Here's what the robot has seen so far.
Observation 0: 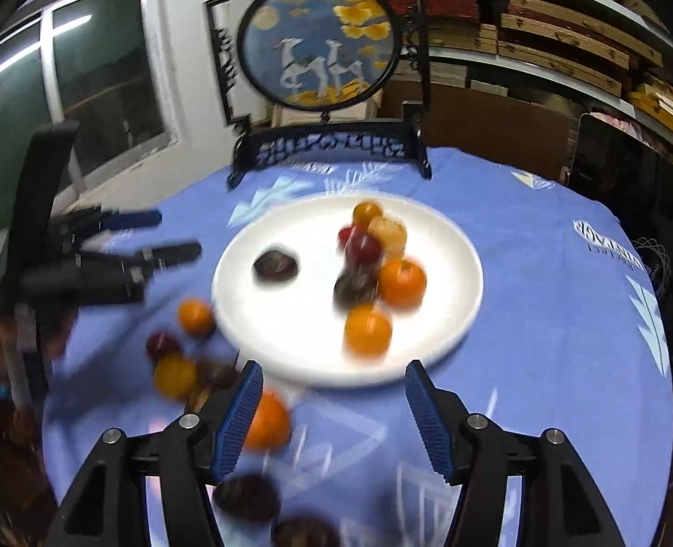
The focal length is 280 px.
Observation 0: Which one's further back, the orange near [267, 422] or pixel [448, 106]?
pixel [448, 106]
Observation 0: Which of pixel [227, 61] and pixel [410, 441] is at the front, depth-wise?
pixel [410, 441]
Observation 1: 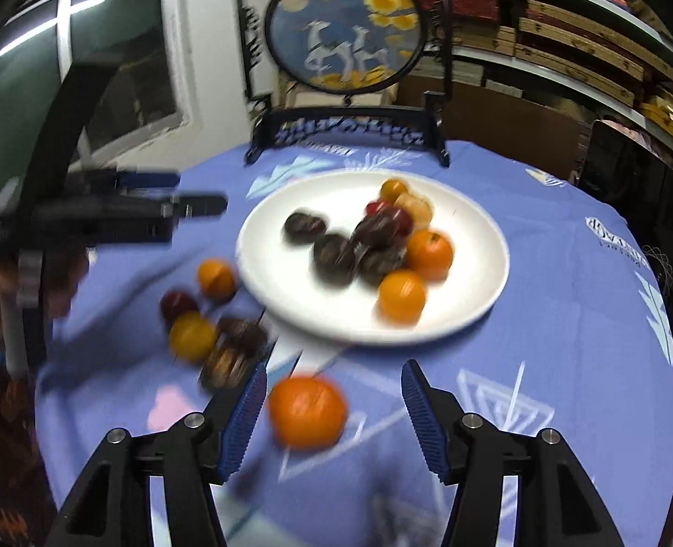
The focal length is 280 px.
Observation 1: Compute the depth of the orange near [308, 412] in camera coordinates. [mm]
131
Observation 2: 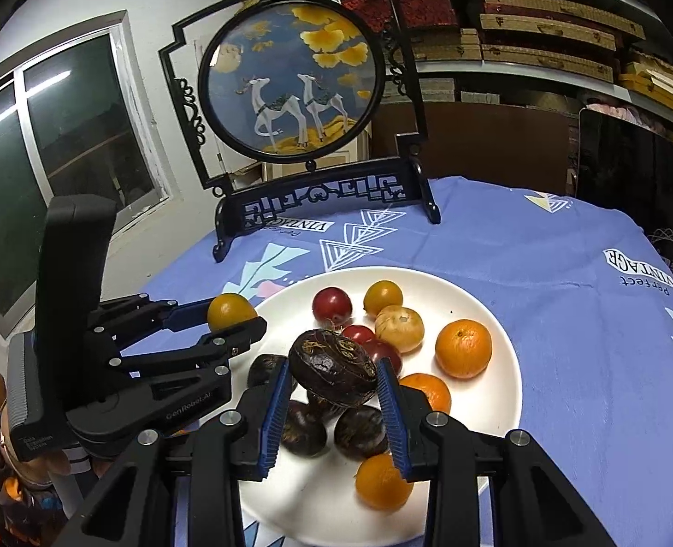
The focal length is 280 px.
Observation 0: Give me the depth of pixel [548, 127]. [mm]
740
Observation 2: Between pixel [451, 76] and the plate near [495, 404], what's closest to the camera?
plate near [495, 404]
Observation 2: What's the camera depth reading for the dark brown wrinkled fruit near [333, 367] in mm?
109
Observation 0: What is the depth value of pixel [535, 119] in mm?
757
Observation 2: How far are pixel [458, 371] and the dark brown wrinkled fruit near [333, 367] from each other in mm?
124
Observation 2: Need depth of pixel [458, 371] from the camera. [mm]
186
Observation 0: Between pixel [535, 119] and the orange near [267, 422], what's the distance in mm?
1210
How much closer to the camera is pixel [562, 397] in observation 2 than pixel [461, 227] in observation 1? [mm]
130
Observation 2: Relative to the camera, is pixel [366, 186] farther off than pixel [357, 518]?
yes
